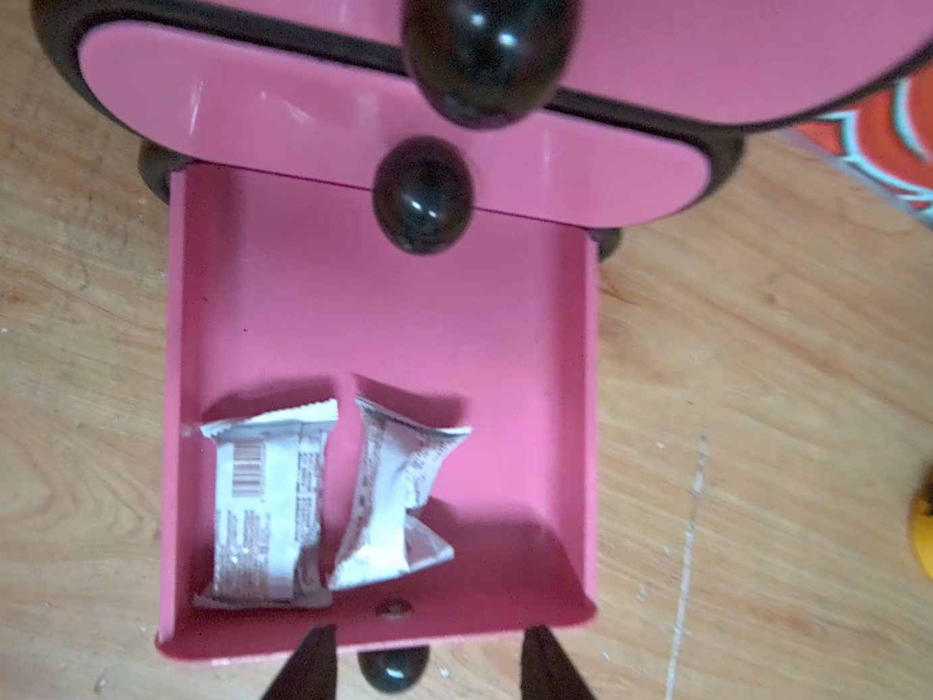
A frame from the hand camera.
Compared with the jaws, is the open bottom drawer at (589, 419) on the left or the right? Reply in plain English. Confirmed: right.
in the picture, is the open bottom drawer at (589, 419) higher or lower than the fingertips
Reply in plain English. In the picture, the open bottom drawer at (589, 419) appears higher than the fingertips.
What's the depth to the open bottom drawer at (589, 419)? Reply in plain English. The depth is 20.2 cm.
